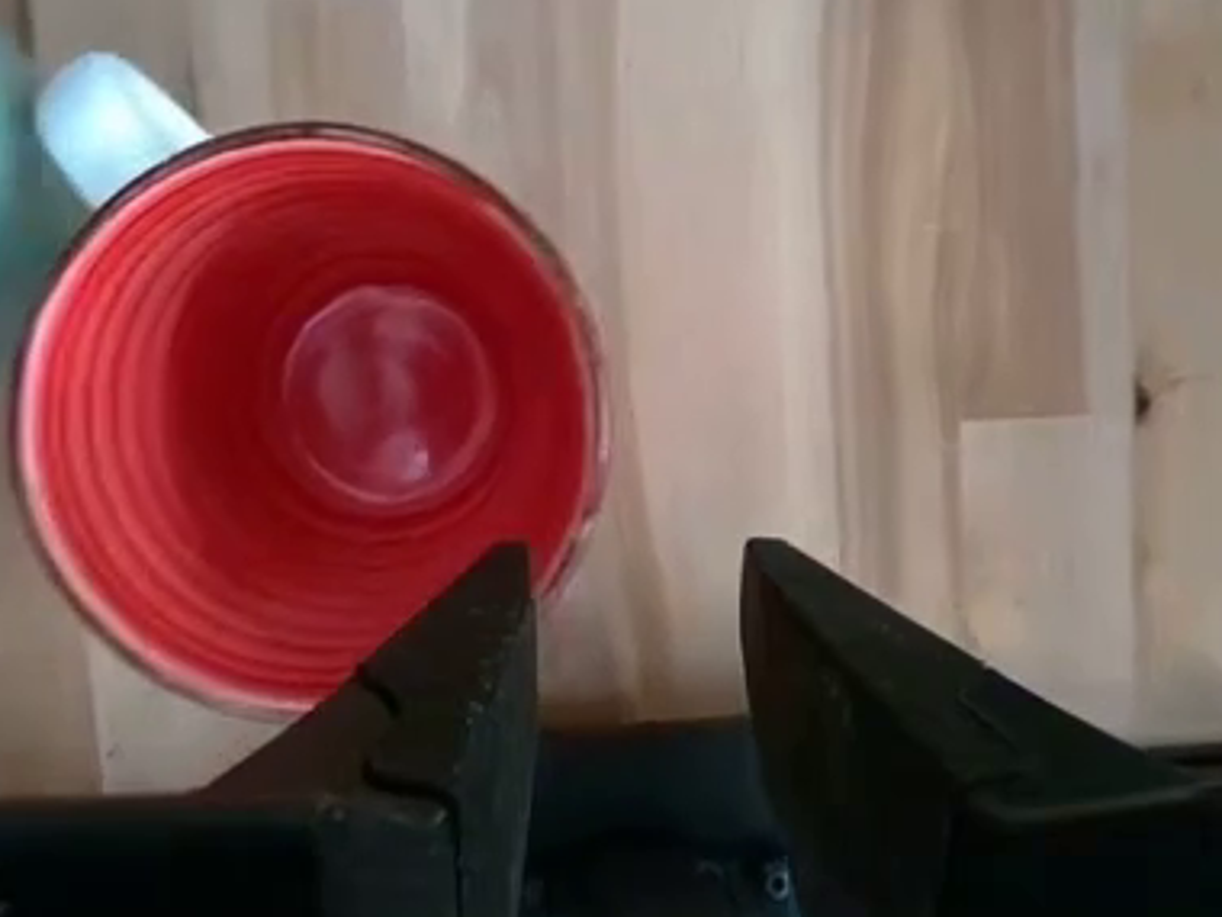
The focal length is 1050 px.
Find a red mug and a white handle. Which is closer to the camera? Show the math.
Red mug: at (313, 423), depth ≈ 22.7 cm
White handle: at (120, 130), depth ≈ 16.3 cm
Comparison: 16.3 < 22.7
Closer: white handle
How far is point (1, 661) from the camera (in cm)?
25.5
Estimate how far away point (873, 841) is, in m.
0.073
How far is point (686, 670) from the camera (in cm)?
26.1
